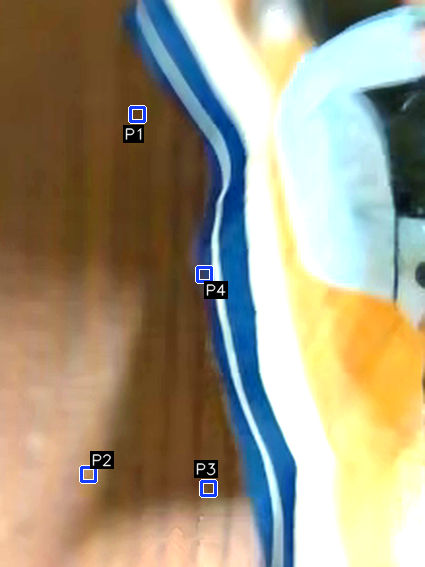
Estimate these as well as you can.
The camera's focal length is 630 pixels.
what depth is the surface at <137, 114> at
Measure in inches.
5.0 inches.
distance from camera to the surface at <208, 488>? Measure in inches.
5.3 inches.
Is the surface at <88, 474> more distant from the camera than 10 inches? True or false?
False.
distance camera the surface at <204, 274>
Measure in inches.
5.2 inches.
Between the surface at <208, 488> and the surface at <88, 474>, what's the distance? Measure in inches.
1.0 inches.
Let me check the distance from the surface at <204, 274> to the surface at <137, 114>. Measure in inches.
1.4 inches.
